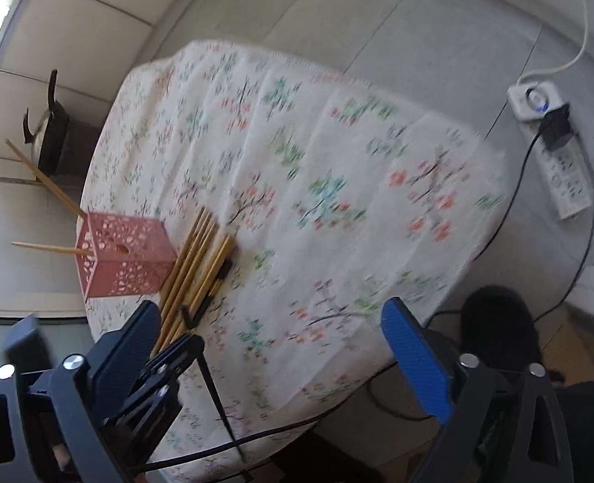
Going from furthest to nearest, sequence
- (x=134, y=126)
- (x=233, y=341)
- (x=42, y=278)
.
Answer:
(x=42, y=278) > (x=134, y=126) > (x=233, y=341)

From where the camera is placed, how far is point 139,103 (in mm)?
375

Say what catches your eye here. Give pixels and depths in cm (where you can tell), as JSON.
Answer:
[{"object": "dark pot", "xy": [50, 130], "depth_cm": 62.5}, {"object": "power strip", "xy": [558, 152]}, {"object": "black chopstick", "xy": [218, 403], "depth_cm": 25.3}]

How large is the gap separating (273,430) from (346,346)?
117 mm

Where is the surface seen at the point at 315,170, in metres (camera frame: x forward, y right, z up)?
(0.208, 0.015, 0.054)

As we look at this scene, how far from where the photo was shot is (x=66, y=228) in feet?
2.60

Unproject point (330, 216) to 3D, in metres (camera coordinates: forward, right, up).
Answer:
(0.199, 0.024, 0.018)

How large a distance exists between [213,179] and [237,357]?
175 millimetres

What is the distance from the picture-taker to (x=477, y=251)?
147 millimetres

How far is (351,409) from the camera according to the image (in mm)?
440

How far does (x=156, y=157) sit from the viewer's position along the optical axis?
337mm

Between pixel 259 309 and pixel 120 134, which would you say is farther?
pixel 120 134

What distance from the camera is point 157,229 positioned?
302 millimetres

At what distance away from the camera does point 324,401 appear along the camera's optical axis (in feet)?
0.64

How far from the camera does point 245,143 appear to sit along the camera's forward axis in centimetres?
24.7

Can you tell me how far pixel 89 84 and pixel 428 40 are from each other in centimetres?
125.7

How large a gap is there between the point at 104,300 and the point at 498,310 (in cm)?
64.7

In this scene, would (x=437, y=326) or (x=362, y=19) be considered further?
(x=362, y=19)
